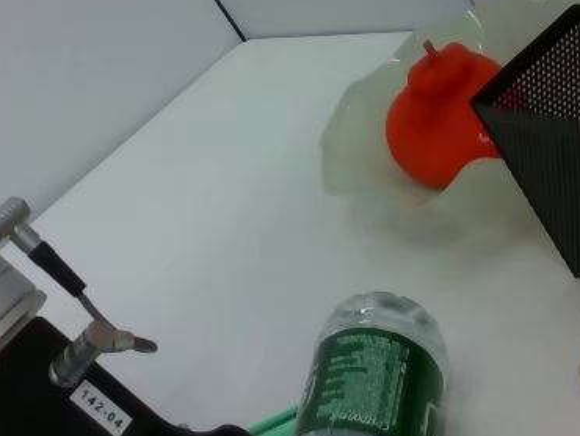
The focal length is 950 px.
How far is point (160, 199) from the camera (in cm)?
83.3
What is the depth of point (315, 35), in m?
0.956
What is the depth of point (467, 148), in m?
0.556
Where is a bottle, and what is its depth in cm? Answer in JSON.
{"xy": [369, 430], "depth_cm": 37.4}
